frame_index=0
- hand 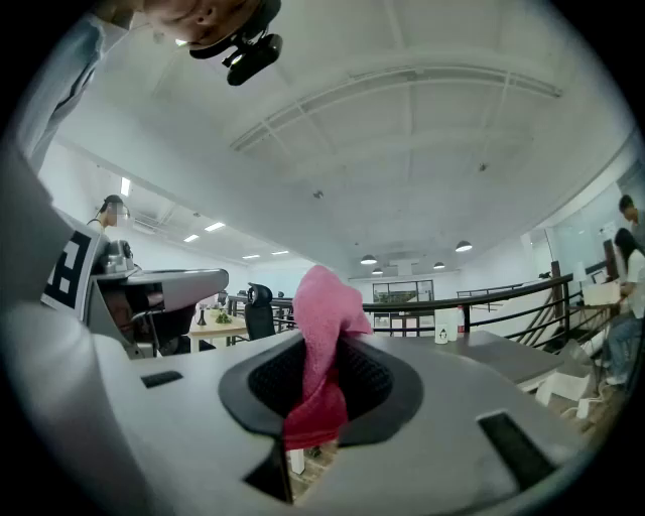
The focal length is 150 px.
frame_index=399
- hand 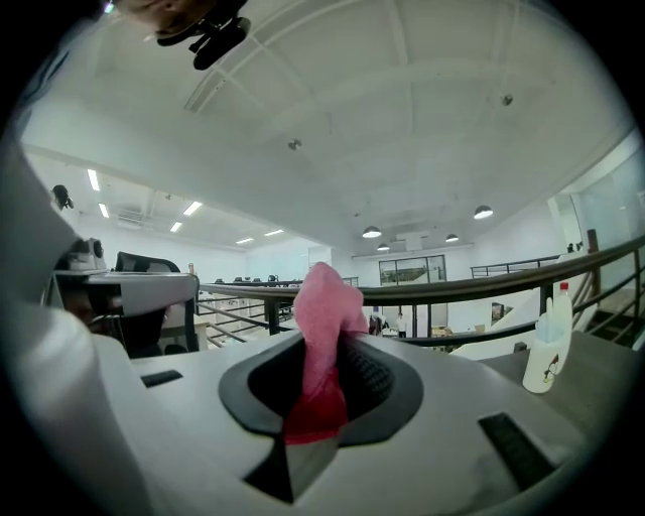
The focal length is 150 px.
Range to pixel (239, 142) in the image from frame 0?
About 199 centimeters from the camera.
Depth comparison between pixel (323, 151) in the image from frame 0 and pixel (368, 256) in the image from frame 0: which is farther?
That would be pixel (368, 256) in the image from frame 0.
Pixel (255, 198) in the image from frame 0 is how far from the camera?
The depth is 271 centimeters.
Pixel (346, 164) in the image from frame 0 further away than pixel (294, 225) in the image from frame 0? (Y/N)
N.
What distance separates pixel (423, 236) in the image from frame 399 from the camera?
Approximately 553 centimeters.
